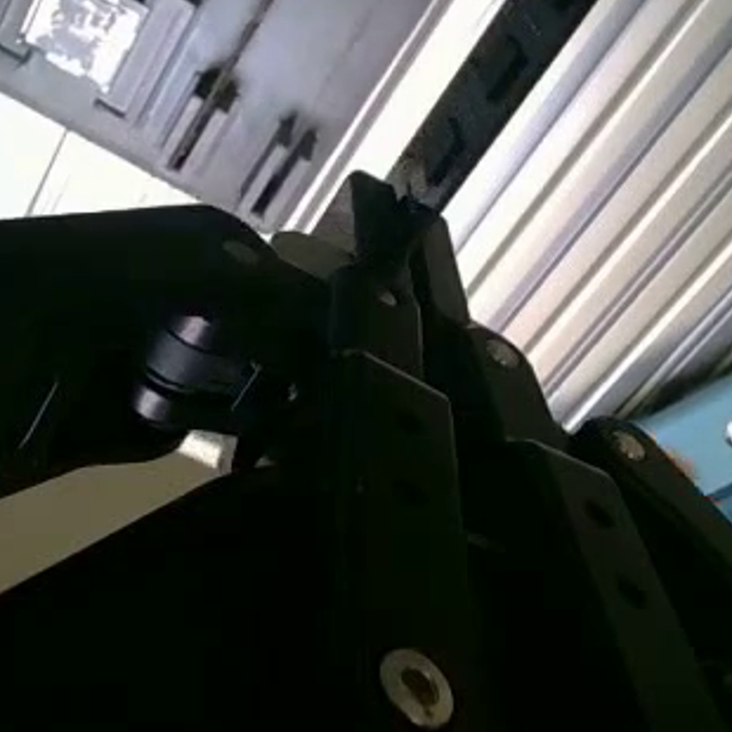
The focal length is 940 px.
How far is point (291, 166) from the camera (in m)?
0.355
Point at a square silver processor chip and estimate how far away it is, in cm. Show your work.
Location: (83, 22)
Endpoints: (37, 1), (126, 50)
Span in the image = sqrt((126 - 37)^2 + (50 - 1)^2) = 102 px
Physical span: about 3.5 cm
Depth = focal length * physical span / span in the image = 940 * 3.5 / 102 = 32.3 cm
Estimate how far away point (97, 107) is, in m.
0.358
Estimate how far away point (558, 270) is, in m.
0.405
